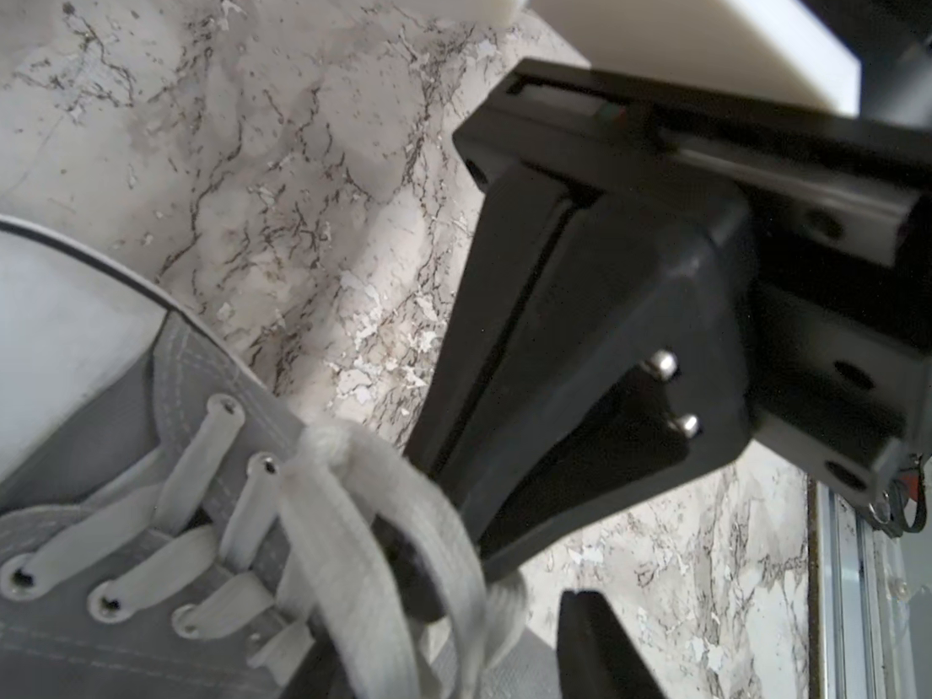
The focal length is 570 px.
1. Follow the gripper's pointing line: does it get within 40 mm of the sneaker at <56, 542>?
nope
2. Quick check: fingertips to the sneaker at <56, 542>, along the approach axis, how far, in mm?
14 mm ahead.
